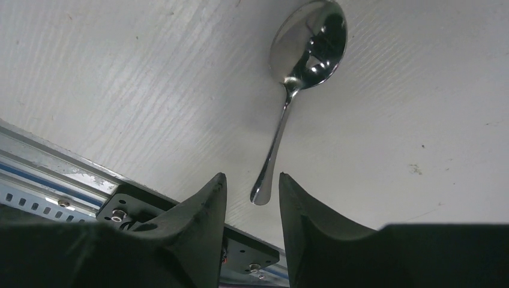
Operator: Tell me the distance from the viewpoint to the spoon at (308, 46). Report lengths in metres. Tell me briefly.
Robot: It's roughly 0.119 m from the lens.
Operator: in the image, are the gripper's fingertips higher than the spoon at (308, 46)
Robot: No.
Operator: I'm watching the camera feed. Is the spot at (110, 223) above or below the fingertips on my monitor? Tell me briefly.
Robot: The spot at (110, 223) appears below the fingertips in the image.
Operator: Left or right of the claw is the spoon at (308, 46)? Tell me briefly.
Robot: The answer is right.
